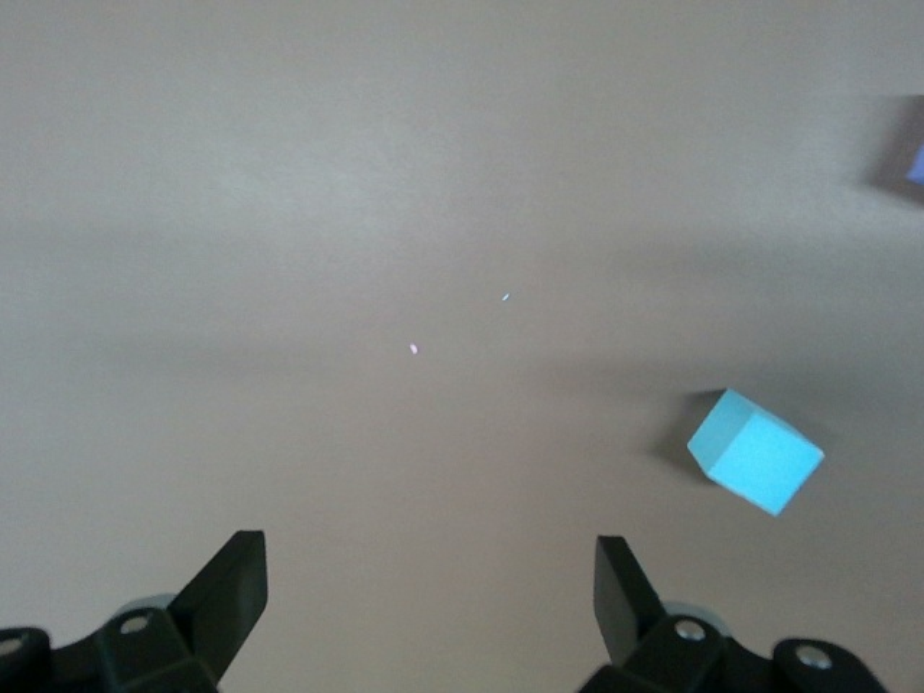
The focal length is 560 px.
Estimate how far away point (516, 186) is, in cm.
43.8
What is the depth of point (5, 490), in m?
0.561
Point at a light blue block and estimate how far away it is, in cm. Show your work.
Position in the image: (745, 448)
Edge pixels: (728, 489), (777, 419)
Size in pixels = sqrt((777 - 728)**2 + (489 - 419)**2) = 85 px
Real size ~ 6.2 cm
Depth = focal length * real size / size in pixels = 560 * 6.2 / 85 = 40.8 cm
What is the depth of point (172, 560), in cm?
55.9
